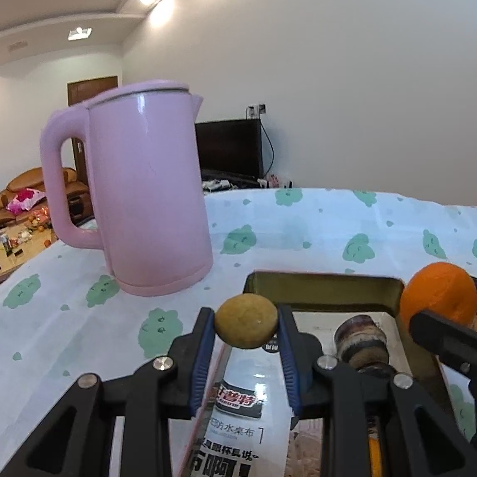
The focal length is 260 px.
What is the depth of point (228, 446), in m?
0.125
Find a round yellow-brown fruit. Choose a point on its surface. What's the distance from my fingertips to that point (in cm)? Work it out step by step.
Where the fingertips would meet: at (245, 316), depth ≈ 13.1 cm
Round yellow-brown fruit: at (247, 319), depth ≈ 10.6 cm
Ahead = object depth − fingertip depth = 10.6 − 13.1 = -2.5 cm
Right of the fingertips ≈ 0.1 cm
Down from the fingertips ≈ -0.5 cm
Distance = √(ahead² + right² + down²) = √((-2.5)² + 0.1² + (-0.5)²) = 2.6 cm
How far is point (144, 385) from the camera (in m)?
0.065
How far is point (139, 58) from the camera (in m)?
2.562
